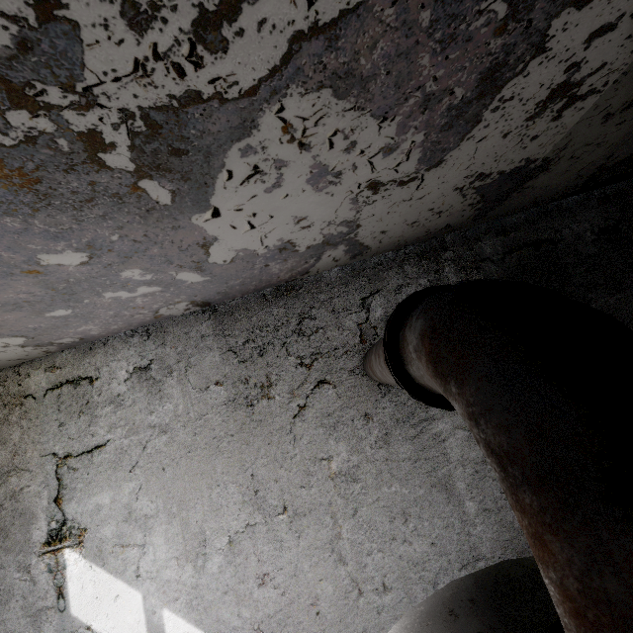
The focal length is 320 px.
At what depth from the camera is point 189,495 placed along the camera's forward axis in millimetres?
4906

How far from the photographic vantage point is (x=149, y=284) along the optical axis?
3.98 metres

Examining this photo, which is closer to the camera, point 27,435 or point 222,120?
point 222,120

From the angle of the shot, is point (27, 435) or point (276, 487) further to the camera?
point (27, 435)

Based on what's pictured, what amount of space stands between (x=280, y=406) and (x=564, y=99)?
4.87 m

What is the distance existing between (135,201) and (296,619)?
569 centimetres

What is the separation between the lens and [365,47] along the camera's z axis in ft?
5.99

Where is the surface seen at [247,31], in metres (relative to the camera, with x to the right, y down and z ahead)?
(-0.34, -1.42, 1.57)

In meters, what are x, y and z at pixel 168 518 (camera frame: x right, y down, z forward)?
(-2.27, 3.11, 4.87)

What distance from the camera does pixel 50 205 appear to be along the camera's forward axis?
2.29 metres

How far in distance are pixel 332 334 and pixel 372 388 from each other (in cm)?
105

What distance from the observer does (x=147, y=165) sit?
2197 mm

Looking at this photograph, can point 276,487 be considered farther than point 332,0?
Yes

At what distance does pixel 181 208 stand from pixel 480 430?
9.01 ft

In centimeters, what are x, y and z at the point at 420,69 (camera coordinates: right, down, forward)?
(68, -161, 207)

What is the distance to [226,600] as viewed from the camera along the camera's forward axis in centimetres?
460

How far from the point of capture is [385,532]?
459cm

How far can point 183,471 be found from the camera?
4.98m

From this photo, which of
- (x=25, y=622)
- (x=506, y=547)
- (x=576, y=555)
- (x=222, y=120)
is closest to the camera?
(x=576, y=555)

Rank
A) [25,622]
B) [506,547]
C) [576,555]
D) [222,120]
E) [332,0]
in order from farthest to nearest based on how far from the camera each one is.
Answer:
[25,622] → [506,547] → [222,120] → [332,0] → [576,555]

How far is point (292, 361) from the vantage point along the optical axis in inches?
203

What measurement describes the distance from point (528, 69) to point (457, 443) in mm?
4458

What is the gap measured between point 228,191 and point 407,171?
5.82 ft
